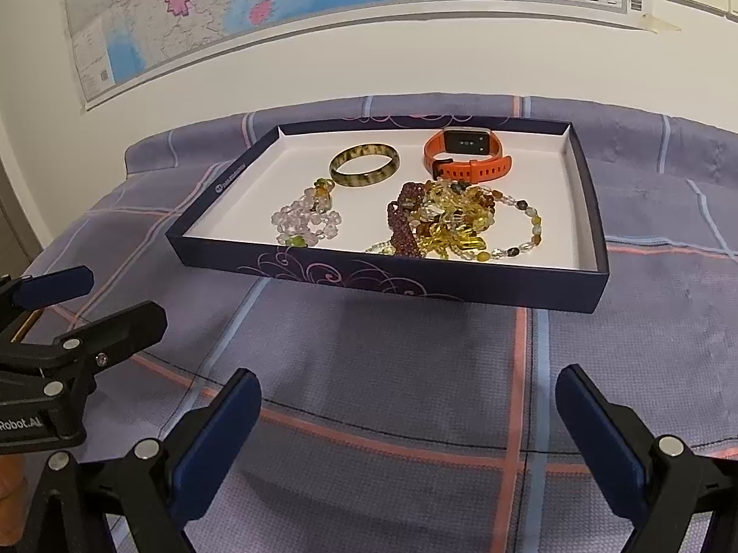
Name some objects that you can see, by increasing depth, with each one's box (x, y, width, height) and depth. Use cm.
- dark blue box lid: [167, 116, 442, 197], 17.3 cm
- patterned bangle: [329, 143, 71, 44], 29.2 cm
- orange smart watch: [424, 128, 88, 56], 30.4 cm

